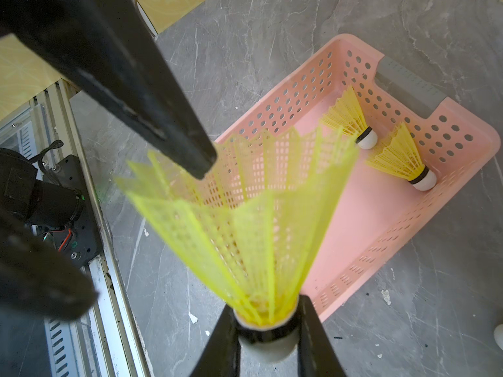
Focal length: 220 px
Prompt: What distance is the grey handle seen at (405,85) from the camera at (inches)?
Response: I'd say 10.0 inches.

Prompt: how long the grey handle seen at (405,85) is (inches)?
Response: About 3.1 inches, I think.

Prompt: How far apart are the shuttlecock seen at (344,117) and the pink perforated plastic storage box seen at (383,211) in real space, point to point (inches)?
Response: Roughly 5.0 inches in a straight line.

